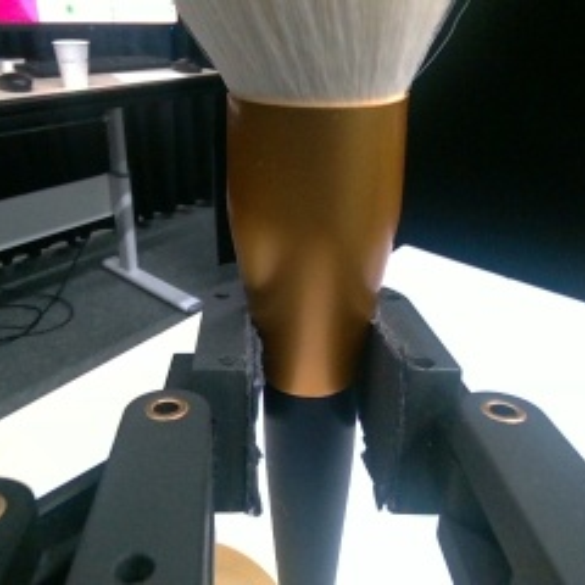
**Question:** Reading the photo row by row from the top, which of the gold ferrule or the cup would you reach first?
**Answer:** The cup

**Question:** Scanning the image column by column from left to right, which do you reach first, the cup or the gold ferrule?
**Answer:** The cup

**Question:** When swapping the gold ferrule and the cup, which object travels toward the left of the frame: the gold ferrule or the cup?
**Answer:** The gold ferrule

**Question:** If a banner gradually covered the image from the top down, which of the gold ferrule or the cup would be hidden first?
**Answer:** The cup

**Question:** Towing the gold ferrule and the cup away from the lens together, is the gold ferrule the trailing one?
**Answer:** Yes

